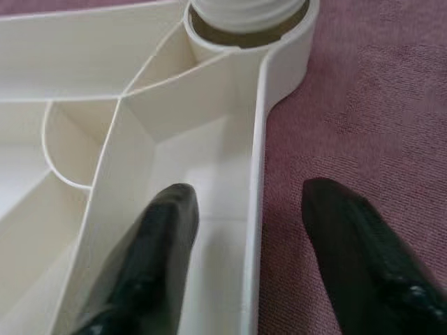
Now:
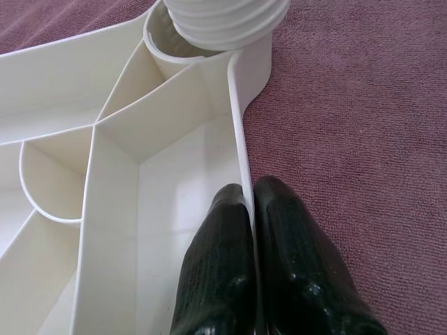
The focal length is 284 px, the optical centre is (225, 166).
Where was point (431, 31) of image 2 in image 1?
out of view
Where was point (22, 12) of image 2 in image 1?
out of view
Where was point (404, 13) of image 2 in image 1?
out of view
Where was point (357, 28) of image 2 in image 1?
out of view
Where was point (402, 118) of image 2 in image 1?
out of view
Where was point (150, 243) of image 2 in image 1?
hidden
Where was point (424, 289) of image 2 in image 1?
out of view
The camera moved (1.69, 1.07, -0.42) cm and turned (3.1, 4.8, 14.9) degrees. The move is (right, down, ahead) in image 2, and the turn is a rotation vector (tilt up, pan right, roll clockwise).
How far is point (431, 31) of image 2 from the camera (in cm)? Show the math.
In image 1: out of view, so can't triangulate
Depth by eye ≈ 13.7 cm
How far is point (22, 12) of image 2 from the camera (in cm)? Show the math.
In image 1: out of view, so can't triangulate
Depth by eye ≈ 24.0 cm
